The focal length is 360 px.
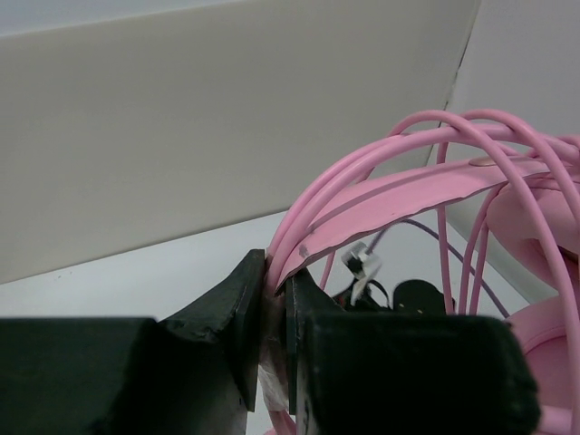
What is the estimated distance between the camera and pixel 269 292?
0.119 metres

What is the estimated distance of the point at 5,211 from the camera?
65.9 cm

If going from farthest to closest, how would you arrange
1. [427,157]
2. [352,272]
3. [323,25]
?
[427,157]
[323,25]
[352,272]

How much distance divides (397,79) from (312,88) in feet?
0.717

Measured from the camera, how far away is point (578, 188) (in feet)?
0.420

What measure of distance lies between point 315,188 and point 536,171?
0.083m

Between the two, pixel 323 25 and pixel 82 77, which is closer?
pixel 82 77

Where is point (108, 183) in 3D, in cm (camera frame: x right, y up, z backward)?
(-36.2, 7.4, -70.4)

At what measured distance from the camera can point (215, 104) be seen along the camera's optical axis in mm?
680

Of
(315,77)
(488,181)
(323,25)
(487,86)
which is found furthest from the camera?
(487,86)

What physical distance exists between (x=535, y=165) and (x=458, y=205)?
0.949 m

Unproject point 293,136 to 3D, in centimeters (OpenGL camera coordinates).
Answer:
(0.7, 19.2, -80.9)

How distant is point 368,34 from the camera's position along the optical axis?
70.8 centimetres

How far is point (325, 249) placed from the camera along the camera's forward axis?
0.117m

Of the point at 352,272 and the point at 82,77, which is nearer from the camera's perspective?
the point at 352,272

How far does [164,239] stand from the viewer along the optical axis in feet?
2.849

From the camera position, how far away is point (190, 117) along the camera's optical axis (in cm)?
67.7

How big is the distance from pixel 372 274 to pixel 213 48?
45.9 cm

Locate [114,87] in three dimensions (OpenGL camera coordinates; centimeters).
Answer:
(-29.2, 22.2, -58.7)

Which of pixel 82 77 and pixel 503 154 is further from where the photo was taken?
pixel 82 77

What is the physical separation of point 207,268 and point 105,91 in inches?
16.60

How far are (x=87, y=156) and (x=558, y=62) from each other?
0.897 metres

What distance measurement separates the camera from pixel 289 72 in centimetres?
69.6
